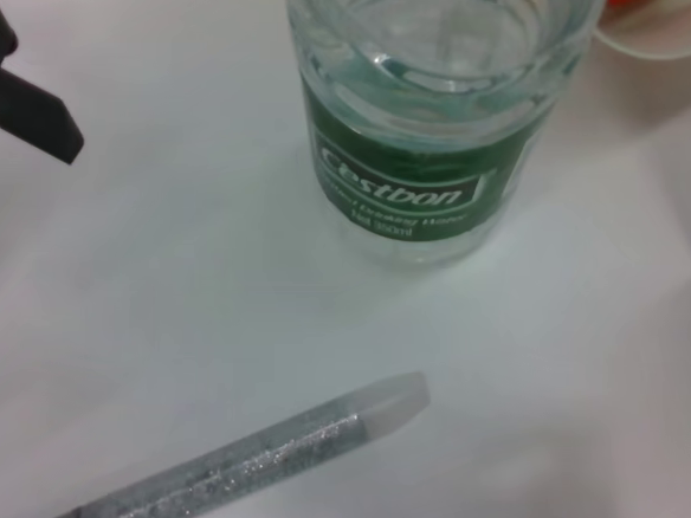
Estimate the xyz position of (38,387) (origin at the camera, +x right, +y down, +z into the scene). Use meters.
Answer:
(-0.089, 0.037, 0.211)

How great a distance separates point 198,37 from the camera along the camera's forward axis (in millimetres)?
249

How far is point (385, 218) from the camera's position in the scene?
0.591 feet

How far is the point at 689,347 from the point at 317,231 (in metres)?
0.115

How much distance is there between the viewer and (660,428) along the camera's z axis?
0.203m

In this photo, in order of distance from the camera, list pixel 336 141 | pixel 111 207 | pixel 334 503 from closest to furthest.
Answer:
pixel 336 141, pixel 334 503, pixel 111 207

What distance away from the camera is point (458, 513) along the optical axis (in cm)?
19.7

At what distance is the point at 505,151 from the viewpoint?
5.95 inches

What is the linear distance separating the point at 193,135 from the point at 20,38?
7.3 cm

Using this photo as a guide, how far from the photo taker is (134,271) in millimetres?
222

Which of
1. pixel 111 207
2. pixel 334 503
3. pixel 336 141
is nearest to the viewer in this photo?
pixel 336 141

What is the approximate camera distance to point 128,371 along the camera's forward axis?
0.694ft

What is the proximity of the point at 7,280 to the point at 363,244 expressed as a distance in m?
0.111

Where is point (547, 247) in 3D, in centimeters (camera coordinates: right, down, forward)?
(6.2, -0.3, 22.1)

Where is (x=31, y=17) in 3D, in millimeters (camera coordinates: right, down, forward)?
(-110, -85, 253)

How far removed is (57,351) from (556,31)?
16.5 centimetres

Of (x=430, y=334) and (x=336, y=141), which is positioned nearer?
(x=336, y=141)

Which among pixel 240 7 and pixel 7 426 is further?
pixel 240 7

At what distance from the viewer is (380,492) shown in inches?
7.84

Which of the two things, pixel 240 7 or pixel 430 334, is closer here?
pixel 430 334

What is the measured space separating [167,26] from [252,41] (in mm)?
31

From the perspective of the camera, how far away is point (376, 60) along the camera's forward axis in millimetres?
123

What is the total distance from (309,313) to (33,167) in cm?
10.3
